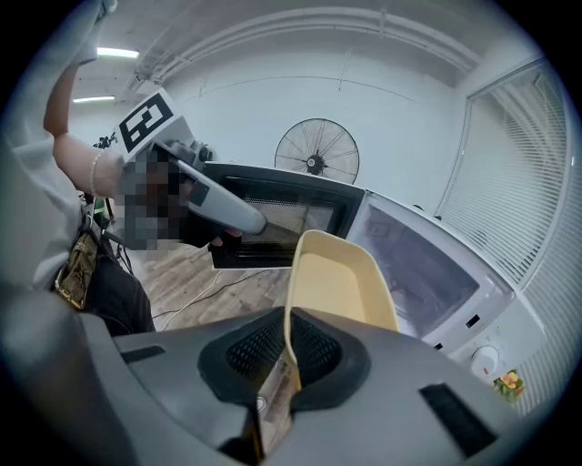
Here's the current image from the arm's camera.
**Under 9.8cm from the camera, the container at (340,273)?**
Nope

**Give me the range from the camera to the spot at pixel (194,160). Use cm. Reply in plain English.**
From the viewpoint of this photo, the spot at pixel (194,160) is 13.0cm away.

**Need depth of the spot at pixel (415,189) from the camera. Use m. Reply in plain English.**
The camera is separated from the spot at pixel (415,189) by 1.154m.

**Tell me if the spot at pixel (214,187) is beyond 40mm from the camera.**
Yep

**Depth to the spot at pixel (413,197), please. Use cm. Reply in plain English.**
From the viewpoint of this photo, the spot at pixel (413,197) is 119.4cm away.

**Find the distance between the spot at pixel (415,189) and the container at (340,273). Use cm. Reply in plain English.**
The distance separating the spot at pixel (415,189) and the container at (340,273) is roughly 172.2cm.

